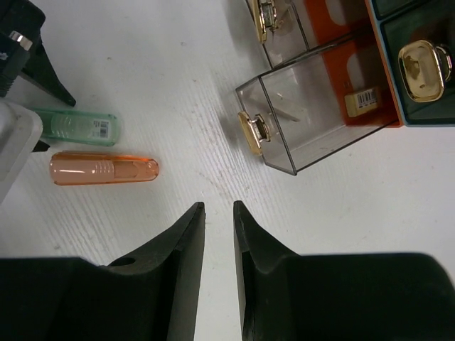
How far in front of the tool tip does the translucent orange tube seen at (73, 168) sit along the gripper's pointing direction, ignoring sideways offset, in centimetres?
6.7
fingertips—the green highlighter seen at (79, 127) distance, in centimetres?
14.7
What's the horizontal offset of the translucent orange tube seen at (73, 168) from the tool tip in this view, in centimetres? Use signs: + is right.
-12.0
